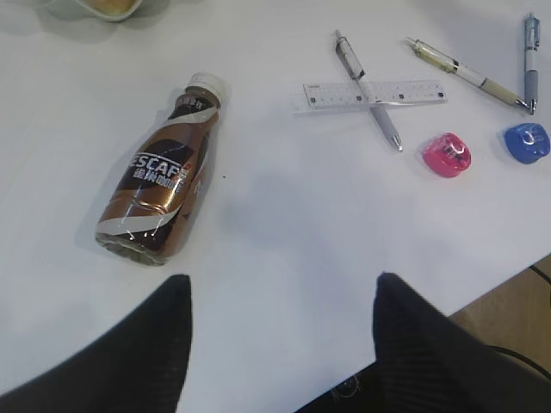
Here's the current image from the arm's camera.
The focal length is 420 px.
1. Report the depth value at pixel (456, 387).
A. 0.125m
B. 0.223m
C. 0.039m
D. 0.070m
D
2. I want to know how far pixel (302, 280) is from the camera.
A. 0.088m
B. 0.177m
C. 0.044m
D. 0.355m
D
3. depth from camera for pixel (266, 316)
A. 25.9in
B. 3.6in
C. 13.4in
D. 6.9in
C
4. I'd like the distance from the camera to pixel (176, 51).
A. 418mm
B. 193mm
A
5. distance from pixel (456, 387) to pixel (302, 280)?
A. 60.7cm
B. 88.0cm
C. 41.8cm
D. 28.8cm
D
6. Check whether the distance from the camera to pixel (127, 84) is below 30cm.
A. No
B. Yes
A
